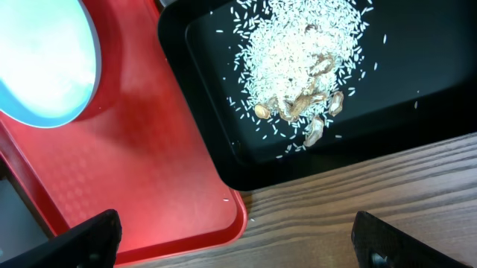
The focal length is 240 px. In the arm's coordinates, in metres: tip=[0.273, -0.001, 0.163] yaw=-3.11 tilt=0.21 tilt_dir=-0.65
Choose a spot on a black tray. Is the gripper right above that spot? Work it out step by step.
Black tray: pixel (426, 58)
Spot straight below the gripper: (264, 120)
Gap right in the picture ≈ 0.141 m
Gap up in the picture ≈ 0.064 m
Picture right, in the arm's axes = (cos(yaw), sin(yaw)) = (cos(-3.11), sin(-3.11)) = (-1.000, -0.032)
Picture up, in the arm's axes = (-sin(yaw), cos(yaw)) = (0.032, -1.000)
Move = gap right · picture right + gap up · picture up = 0.141 · (-1.000, -0.032) + 0.064 · (0.032, -1.000) = (-0.139, -0.069) m
Target = tip + move = (0.273, -0.001) + (-0.139, -0.069) = (0.134, -0.070) m
Length of the move = √((-0.139)² + (-0.069)²) = 0.155 m
Lined up (within 0.02 m)? 0.155 ≥ 0.02, so no
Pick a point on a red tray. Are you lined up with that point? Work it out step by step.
Red tray: pixel (123, 161)
Spot straight below the gripper: (264, 120)
Gap right in the picture ≈ -0.178 m
Gap up in the picture ≈ -0.062 m
Picture right, in the arm's axes = (cos(yaw), sin(yaw)) = (cos(-3.11), sin(-3.11)) = (-1.000, -0.032)
Picture up, in the arm's axes = (-sin(yaw), cos(yaw)) = (0.032, -1.000)
Move = gap right · picture right + gap up · picture up = -0.178 · (-1.000, -0.032) + (-0.062) · (0.032, -1.000) = (0.176, 0.068) m
Target = tip + move = (0.273, -0.001) + (0.176, 0.068) = (0.449, 0.067) m
Length of the move = √(0.176² + 0.068²) = 0.189 m
Lined up (within 0.02 m)? 0.189 ≥ 0.02, so no
